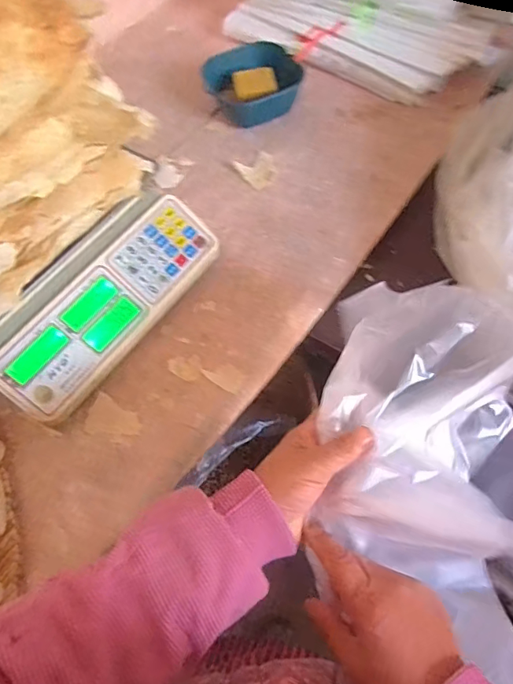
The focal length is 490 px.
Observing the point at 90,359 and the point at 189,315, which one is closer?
the point at 90,359

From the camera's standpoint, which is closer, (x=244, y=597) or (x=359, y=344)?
(x=244, y=597)

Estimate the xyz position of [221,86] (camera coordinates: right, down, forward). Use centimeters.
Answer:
(-5.7, -41.9, 79.7)

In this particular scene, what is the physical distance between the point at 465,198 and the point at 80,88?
45.5 cm

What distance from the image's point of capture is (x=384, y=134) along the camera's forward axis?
31.02 inches

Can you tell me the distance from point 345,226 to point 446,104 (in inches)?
12.47

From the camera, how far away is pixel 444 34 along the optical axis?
30.11 inches

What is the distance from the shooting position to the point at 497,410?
450 millimetres

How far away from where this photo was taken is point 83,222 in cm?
55.3

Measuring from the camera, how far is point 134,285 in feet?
1.955

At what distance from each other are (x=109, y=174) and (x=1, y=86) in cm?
16.4

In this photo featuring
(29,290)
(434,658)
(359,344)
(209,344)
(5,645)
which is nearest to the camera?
(5,645)

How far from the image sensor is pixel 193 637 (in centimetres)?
30.0

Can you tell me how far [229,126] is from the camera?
2.657 feet

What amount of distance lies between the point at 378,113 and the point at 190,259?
438 millimetres

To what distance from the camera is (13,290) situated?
528mm

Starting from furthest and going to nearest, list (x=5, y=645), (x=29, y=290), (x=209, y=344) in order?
(x=209, y=344), (x=29, y=290), (x=5, y=645)

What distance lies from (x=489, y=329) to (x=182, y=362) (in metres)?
0.346

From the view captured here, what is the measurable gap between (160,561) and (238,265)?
44.0cm

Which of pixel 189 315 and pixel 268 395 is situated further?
pixel 268 395

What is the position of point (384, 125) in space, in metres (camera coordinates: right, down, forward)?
(0.209, -0.355, 0.797)

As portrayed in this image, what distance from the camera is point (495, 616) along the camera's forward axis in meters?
0.394

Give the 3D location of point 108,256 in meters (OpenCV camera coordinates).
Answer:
(-0.179, -0.103, 0.589)
